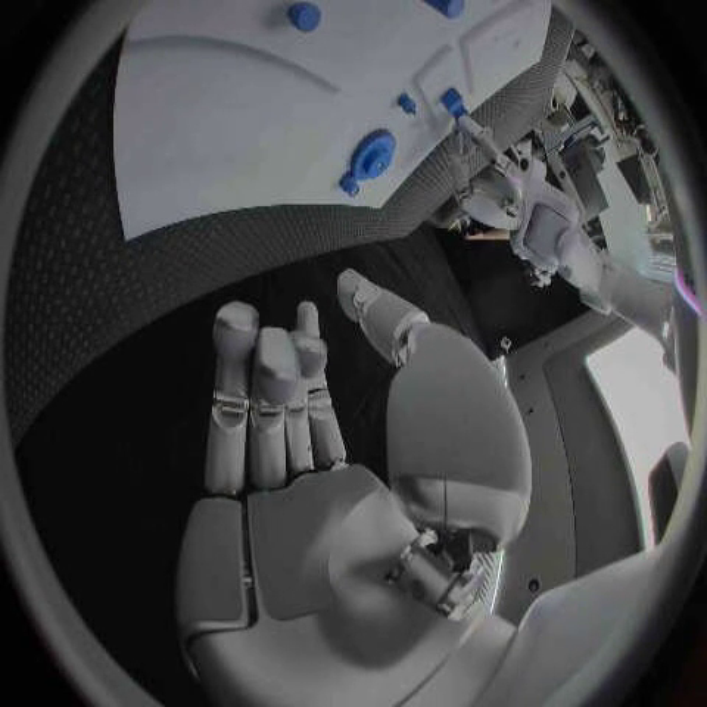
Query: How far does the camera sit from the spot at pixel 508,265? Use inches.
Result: approx. 128.6 in
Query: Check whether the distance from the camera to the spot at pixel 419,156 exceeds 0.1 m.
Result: yep
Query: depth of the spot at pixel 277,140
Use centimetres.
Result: approx. 11.4 cm
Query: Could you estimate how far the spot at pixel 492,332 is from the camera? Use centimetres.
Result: approx. 414.6 cm
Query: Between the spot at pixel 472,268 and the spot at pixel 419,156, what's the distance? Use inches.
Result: approx. 183.6 in
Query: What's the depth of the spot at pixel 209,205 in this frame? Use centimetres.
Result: approx. 12.0 cm
